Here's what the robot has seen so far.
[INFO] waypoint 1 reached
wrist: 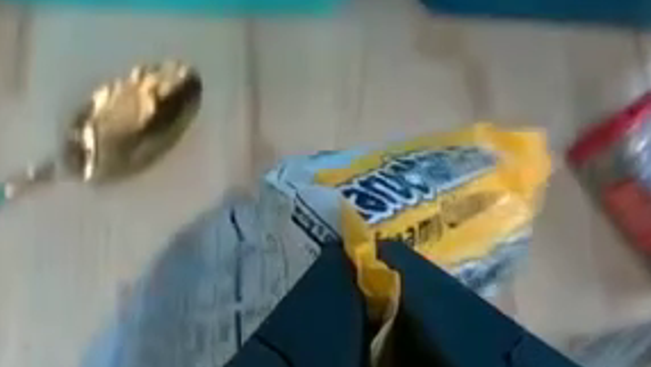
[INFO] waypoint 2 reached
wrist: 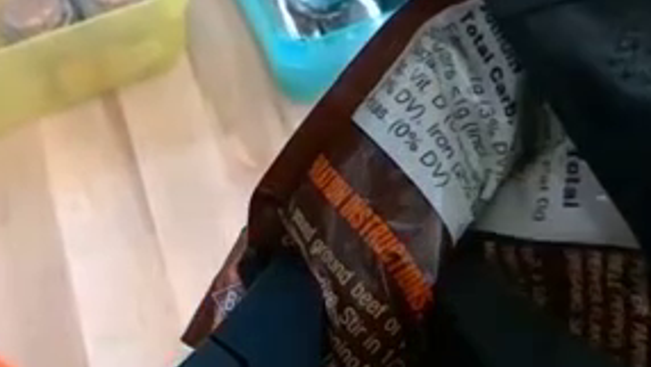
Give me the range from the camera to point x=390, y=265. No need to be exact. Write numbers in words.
nine centimetres
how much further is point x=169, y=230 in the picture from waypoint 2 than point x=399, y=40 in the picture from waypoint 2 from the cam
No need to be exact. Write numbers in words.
twenty-eight centimetres
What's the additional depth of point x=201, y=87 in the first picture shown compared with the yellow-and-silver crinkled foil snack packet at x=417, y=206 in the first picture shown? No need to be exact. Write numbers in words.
eighteen centimetres
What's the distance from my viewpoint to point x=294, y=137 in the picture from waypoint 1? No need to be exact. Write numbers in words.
thirty-four centimetres
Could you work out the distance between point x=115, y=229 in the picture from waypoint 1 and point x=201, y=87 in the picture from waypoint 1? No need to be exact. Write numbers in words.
seven centimetres
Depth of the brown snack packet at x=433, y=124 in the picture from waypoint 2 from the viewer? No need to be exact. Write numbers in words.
ten centimetres
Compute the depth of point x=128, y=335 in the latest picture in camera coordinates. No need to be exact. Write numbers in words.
thirty-six centimetres
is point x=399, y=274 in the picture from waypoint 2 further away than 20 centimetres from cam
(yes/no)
no
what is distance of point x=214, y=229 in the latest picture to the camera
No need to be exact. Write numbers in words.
thirty-eight centimetres
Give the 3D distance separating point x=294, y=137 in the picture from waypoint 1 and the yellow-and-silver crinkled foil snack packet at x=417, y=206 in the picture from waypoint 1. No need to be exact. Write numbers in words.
twenty-two centimetres
